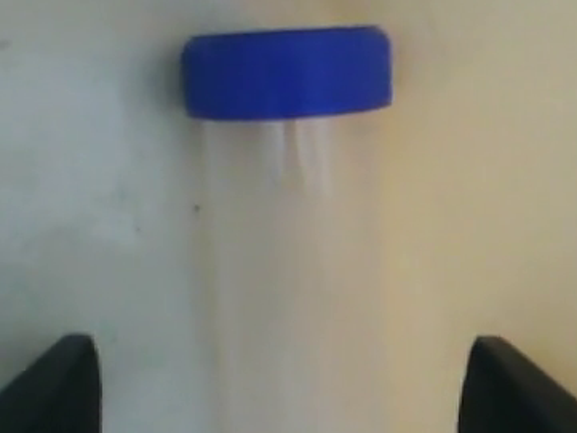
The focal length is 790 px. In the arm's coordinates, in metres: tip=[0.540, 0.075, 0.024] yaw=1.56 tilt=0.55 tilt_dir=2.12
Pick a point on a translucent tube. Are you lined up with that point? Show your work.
Translucent tube: pixel (270, 301)
Spot straight below the gripper: (225, 352)
Error right in the image ≈ 0.008 m
Error up in the image ≈ 0.009 m
Image right, in the arm's axes = (cos(yaw), sin(yaw)) = (cos(1.56), sin(1.56)) = (0.011, 1.000)
Image up, in the arm's axes = (-sin(yaw), cos(yaw)) = (-1.000, 0.011)
Move = error right * image right + error up * image up = 0.008 * (0.011, 1.000) + 0.009 * (-1.000, 0.011) = (-0.009, 0.008) m
Target = tip + move = (0.540, 0.075) + (-0.009, 0.008) = (0.531, 0.083) m
Length of the move = sqrt((-0.009)^2 + 0.008^2) = 0.012 m
Lined up (within 0.02 m)? 0.012 < 0.02, so yes
